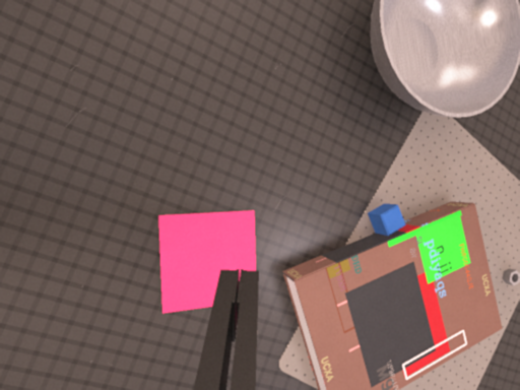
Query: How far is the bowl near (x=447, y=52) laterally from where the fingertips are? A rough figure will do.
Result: From here, 20 centimeters to the right.
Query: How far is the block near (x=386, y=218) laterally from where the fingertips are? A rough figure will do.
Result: From here, 13 centimeters to the right.
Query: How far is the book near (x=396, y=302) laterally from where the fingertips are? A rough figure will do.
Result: From here, 14 centimeters to the right.
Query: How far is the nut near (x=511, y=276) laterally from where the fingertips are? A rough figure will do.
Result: From here, 30 centimeters to the right.
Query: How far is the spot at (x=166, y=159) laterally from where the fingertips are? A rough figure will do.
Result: From here, 7 centimeters to the left.
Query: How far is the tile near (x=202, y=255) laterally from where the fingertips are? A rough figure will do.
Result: From here, 4 centimeters to the left.
